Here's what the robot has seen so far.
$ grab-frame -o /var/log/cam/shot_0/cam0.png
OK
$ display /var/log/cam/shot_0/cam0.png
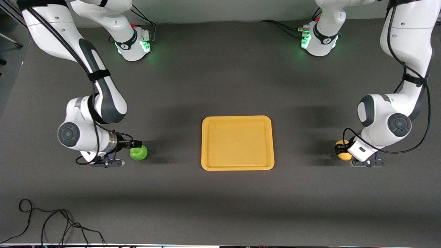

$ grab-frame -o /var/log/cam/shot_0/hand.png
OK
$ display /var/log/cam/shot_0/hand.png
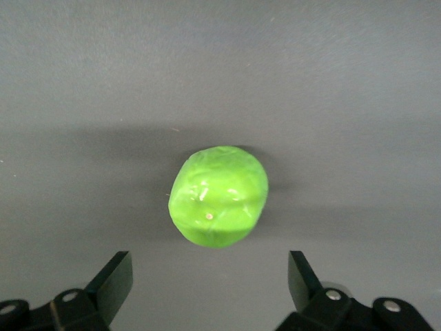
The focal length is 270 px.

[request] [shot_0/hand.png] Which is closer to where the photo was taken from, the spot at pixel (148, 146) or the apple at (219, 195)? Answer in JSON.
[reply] {"result": "apple at (219, 195)"}
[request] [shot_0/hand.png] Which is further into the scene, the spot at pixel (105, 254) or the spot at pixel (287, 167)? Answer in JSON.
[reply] {"result": "spot at pixel (105, 254)"}
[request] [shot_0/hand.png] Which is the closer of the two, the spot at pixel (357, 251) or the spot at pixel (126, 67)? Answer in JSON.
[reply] {"result": "spot at pixel (126, 67)"}
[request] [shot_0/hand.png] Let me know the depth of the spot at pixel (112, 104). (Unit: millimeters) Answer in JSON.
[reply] {"result_mm": 226}
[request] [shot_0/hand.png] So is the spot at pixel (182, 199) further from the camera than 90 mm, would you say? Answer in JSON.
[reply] {"result": true}
